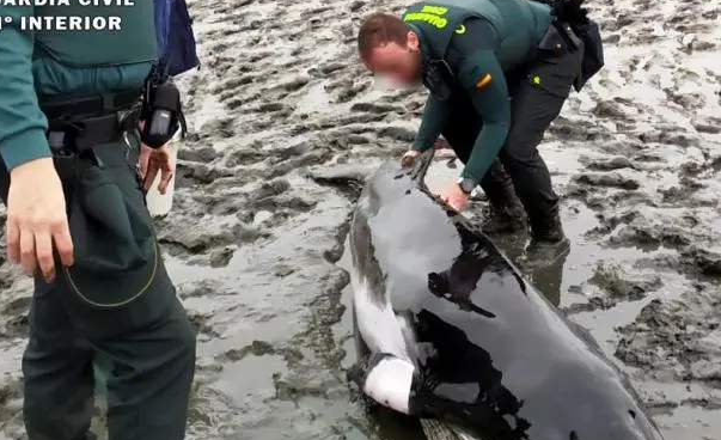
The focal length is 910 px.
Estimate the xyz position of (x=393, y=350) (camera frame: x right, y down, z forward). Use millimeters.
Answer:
(155, 602, 4196)

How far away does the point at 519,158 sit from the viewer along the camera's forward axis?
5.59 metres

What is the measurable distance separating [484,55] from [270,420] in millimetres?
2308

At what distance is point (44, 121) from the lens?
101 inches

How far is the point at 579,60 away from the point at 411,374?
2770mm

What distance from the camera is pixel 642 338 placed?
4.73 metres

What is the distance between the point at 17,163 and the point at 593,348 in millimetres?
2460

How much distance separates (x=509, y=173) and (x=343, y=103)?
282 centimetres

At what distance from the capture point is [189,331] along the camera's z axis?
10.3 ft

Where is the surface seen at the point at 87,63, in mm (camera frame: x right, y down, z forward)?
(-808, -464, 2767)

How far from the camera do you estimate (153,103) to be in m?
3.37

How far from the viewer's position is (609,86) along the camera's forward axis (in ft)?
27.7

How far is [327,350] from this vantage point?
4786 mm

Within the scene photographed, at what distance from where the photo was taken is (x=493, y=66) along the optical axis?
5080mm

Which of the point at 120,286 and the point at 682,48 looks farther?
the point at 682,48

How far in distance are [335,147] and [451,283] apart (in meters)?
3.16

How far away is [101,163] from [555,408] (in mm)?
1875

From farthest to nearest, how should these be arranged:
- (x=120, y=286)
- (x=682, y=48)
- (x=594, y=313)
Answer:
(x=682, y=48) > (x=594, y=313) > (x=120, y=286)

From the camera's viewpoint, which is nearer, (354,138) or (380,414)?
(380,414)

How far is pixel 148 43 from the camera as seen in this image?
292cm

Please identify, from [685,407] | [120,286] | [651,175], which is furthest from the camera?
[651,175]

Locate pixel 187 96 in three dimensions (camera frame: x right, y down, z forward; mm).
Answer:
(-1571, -1127, 8403)

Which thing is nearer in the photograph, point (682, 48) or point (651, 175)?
point (651, 175)
